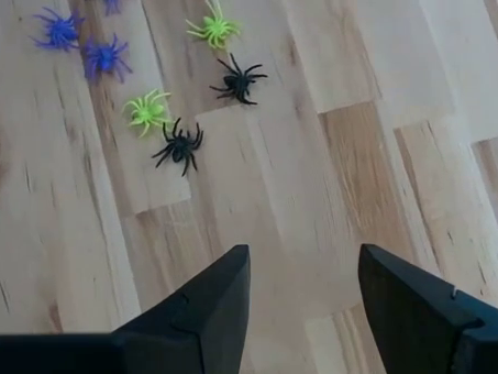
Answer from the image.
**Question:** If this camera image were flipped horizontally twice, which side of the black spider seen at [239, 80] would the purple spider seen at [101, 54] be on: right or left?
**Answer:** left

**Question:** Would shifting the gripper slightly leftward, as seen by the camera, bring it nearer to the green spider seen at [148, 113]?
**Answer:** yes

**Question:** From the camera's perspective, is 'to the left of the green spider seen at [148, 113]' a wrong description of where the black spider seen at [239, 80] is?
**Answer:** yes

